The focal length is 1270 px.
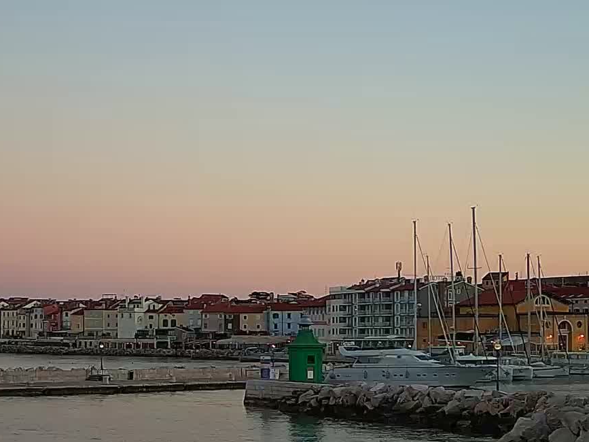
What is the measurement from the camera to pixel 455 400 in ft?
137

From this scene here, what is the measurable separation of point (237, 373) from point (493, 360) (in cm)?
1443

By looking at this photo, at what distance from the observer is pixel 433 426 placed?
41.3 m

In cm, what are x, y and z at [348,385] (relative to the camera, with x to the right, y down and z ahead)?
(215, 650, 5067)

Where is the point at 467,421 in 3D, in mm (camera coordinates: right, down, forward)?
(5405, 6262, 39908)

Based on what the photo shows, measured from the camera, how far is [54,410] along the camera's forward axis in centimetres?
4966

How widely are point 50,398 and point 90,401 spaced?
267cm

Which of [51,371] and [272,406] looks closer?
[272,406]

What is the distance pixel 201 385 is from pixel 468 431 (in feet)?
94.0

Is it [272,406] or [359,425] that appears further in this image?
[272,406]

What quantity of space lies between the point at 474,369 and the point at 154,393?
54.9 ft

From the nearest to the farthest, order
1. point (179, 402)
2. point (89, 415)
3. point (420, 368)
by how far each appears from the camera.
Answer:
point (89, 415) → point (179, 402) → point (420, 368)

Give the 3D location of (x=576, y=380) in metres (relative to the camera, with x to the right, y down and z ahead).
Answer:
(16.03, 9.06, 72.59)

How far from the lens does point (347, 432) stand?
39455 millimetres

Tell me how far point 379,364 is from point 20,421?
27169 mm

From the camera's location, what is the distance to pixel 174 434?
39607 mm

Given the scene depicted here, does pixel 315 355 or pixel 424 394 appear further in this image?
pixel 315 355

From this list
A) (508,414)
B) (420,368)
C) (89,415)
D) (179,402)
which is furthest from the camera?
(420,368)

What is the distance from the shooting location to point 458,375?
6576 centimetres

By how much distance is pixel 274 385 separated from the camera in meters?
51.2

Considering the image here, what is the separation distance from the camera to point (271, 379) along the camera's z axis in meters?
54.1

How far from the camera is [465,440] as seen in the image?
36631 mm

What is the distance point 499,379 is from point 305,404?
838 inches
